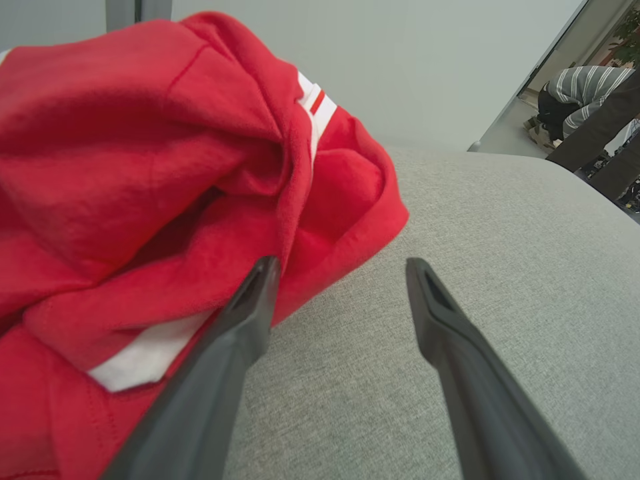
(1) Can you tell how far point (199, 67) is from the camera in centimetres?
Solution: 9.2
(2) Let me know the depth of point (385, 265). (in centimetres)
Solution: 25.0
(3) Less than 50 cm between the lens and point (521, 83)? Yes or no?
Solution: No.
